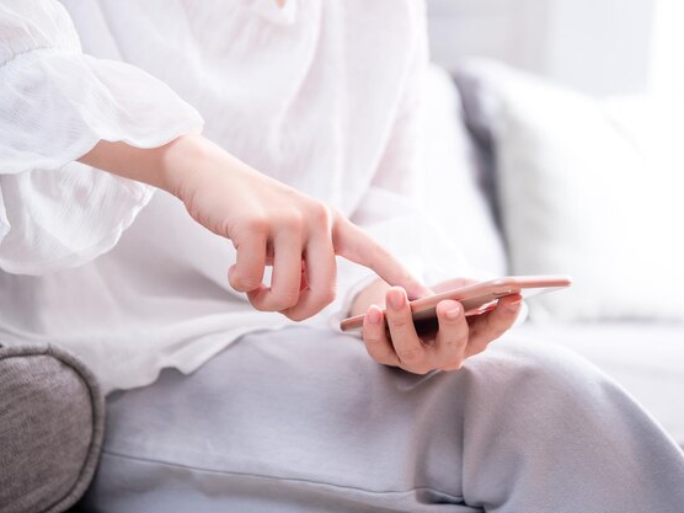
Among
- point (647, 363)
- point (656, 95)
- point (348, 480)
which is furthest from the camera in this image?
point (656, 95)

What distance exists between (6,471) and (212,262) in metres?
0.30

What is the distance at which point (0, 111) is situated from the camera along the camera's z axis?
560 millimetres

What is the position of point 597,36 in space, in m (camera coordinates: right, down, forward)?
(0.76, -0.66, 2.58)

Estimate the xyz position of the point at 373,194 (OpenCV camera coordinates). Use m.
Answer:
(0.04, -0.07, 1.01)

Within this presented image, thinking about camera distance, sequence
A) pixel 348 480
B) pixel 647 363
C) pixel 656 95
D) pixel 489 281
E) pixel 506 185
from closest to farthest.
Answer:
pixel 489 281 < pixel 348 480 < pixel 647 363 < pixel 506 185 < pixel 656 95

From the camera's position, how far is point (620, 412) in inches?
25.7

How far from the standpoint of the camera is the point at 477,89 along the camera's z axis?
69.0 inches

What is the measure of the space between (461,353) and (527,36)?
215 cm

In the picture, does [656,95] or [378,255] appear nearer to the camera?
[378,255]

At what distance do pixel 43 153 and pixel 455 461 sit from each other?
0.39m

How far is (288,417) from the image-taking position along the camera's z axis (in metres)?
0.75

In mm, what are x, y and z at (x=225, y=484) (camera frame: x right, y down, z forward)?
(-100, 196, 748)

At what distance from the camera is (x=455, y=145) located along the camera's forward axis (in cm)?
168

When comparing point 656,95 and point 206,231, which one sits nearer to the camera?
point 206,231

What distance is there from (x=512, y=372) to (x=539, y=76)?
212 cm

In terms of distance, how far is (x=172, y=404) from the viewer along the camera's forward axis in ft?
2.63

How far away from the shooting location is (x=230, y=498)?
75cm

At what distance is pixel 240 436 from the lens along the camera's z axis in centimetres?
75

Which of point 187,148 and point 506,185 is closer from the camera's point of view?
point 187,148

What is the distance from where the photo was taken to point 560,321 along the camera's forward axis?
4.87ft

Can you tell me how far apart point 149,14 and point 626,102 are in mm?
1252

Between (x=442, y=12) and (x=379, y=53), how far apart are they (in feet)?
5.26
